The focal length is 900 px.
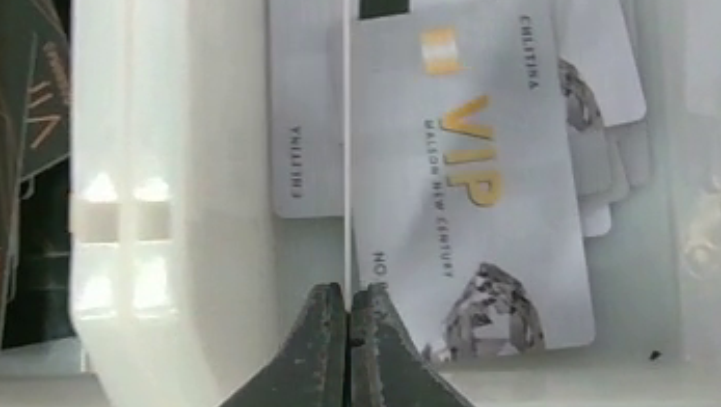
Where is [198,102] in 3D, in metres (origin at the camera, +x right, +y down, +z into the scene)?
(-0.029, -0.018, 0.163)

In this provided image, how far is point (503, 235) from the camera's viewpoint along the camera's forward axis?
0.697 feet

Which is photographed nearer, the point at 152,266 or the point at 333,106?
the point at 152,266

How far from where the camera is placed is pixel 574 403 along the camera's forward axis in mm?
178

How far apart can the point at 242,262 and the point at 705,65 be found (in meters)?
0.106

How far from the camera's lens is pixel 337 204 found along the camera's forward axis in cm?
21.8

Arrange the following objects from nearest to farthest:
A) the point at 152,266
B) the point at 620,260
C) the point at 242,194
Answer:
the point at 152,266, the point at 242,194, the point at 620,260

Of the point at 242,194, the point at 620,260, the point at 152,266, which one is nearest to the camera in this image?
the point at 152,266

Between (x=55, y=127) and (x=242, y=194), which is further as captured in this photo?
(x=55, y=127)

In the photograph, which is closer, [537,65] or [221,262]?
[221,262]

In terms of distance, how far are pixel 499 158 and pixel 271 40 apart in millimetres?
64

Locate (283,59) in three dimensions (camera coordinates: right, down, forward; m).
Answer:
(-0.019, -0.036, 0.223)

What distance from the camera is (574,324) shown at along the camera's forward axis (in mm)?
209

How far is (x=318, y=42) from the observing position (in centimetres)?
22.3

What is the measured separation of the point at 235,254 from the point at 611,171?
0.092 metres

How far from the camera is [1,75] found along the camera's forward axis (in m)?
0.229

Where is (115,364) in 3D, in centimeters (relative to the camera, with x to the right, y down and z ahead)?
(-4.2, 2.7, 15.3)

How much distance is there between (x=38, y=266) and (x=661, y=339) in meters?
0.152

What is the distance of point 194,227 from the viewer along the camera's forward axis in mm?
159

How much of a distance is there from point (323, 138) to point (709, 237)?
92 mm

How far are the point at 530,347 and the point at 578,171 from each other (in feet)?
0.143

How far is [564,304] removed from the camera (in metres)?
0.209

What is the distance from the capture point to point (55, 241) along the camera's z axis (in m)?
0.223
